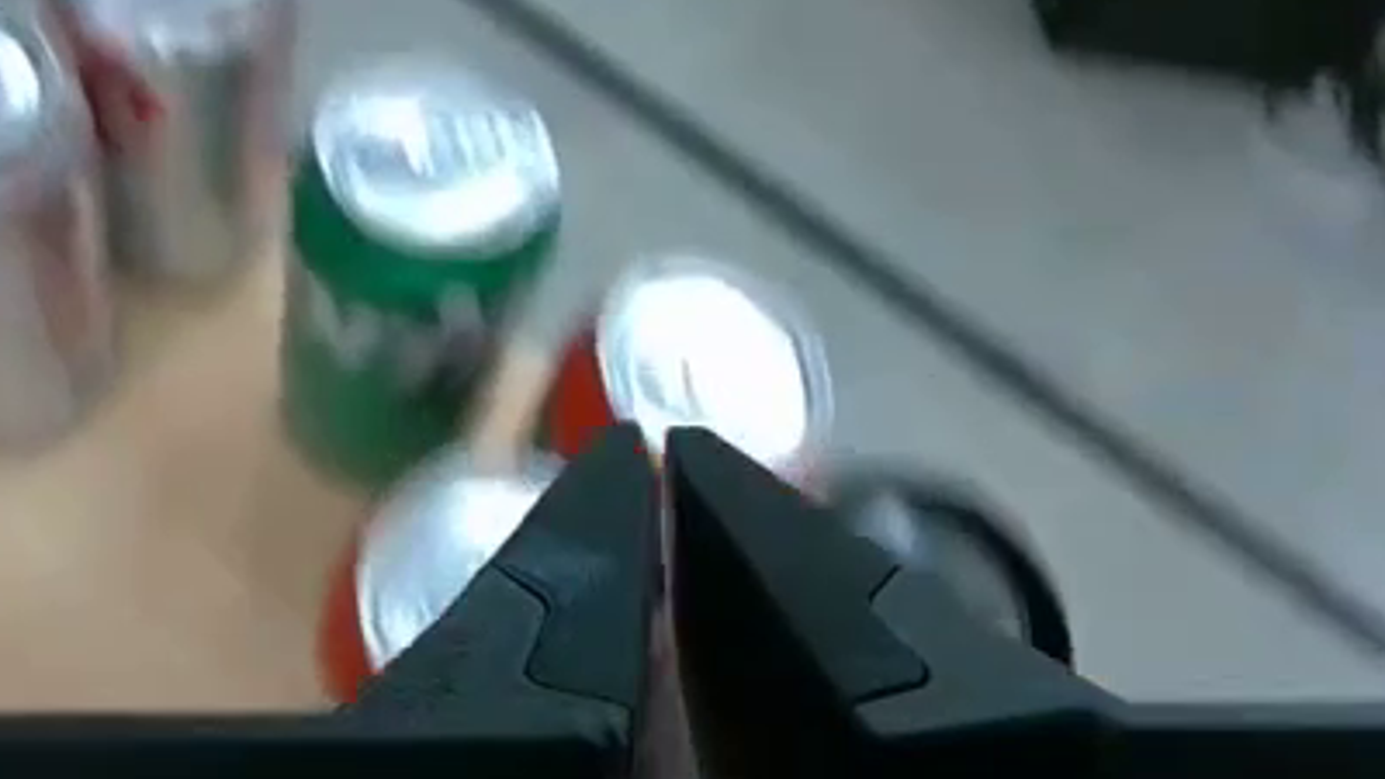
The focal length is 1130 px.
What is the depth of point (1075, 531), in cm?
161.1
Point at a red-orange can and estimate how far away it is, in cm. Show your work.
Position in the image: (697, 351)
Endpoints: (564, 348), (829, 380)
Apparent size = sqrt((829 - 564)^2 + (380 - 348)^2) = 267 px
Physical size ≈ 5.9 cm
Depth = focal length * physical size / apparent size = 1130 * 5.9 / 267 = 25.0 cm
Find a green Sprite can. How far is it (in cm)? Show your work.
Position in the image: (427, 181)
Endpoints: (291, 222), (510, 325)
Apparent size = sqrt((510 - 291)^2 + (325 - 222)^2) = 242 px
Physical size ≈ 5.6 cm
Depth = focal length * physical size / apparent size = 1130 * 5.6 / 242 = 26.1 cm
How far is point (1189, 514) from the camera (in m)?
1.673
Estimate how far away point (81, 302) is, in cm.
28.9
